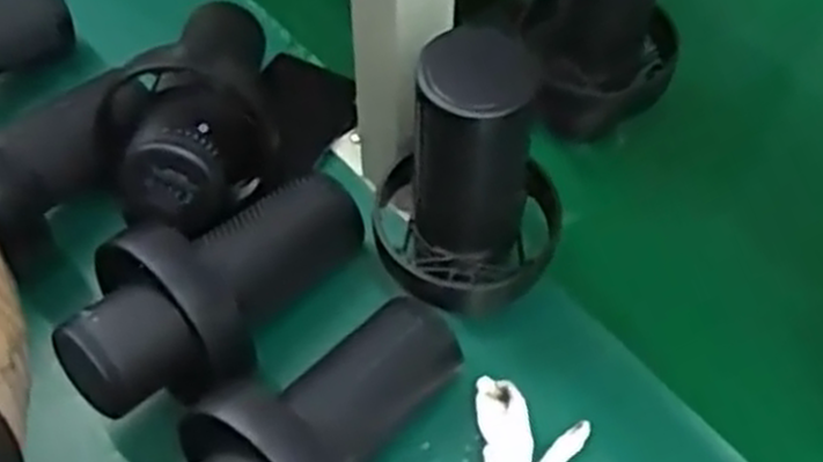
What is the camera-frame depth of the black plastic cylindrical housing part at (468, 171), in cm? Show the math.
Edges: (520, 40), (437, 306)
Real size across the line of sight ~ 13.8 cm
Size in pixels = sqrt((520 - 437)**2 + (306 - 40)**2) = 279 px
Focal length ~ 920 px
Distance from the camera = focal length * real size / size in pixels = 920 * 13.8 / 279 = 45.5 cm
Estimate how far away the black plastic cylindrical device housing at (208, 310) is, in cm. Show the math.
Edges: (52, 333), (363, 239)
Real size across the line of sight ~ 17.3 cm
Size in pixels = sqrt((363 - 52)**2 + (333 - 239)**2) = 325 px
Distance from the camera = focal length * real size / size in pixels = 920 * 17.3 / 325 = 49.0 cm
